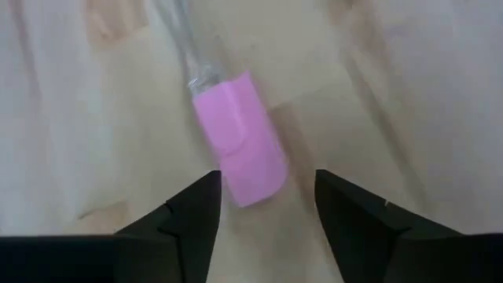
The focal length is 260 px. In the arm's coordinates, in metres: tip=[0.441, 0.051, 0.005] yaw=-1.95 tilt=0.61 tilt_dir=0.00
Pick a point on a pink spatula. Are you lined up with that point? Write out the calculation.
Pink spatula: pixel (240, 149)
Spot straight below the gripper: (280, 185)
Gap right in the picture ~ -0.019 m
Gap up in the picture ~ 0.017 m
Picture right, in the arm's axes = (cos(yaw), sin(yaw)) = (cos(-1.95), sin(-1.95)) = (-0.370, -0.929)
Picture up, in the arm's axes = (-sin(yaw), cos(yaw)) = (0.929, -0.370)
Move = gap right * picture right + gap up * picture up = -0.019 * (-0.370, -0.929) + 0.017 * (0.929, -0.370) = (0.023, 0.011) m
New position = tip + move = (0.441, 0.051) + (0.023, 0.011) = (0.464, 0.062) m
Length of the move = sqrt(0.023**2 + 0.011**2) = 0.025 m
Lined up (within 0.02 m)? 0.025 >= 0.02, so no
